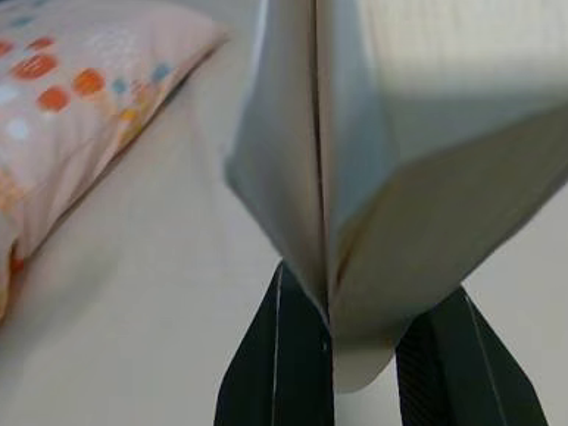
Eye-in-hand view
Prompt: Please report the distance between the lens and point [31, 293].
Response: Depth: 57.0 centimetres.

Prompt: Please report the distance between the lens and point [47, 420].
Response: Depth: 47.6 centimetres.

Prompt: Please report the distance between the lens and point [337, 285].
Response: Depth: 6.5 centimetres.

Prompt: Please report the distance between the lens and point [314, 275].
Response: Depth: 6.7 centimetres.

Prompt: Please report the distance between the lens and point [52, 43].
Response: Depth: 65.9 centimetres.

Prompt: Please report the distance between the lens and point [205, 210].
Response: Depth: 56.9 centimetres.

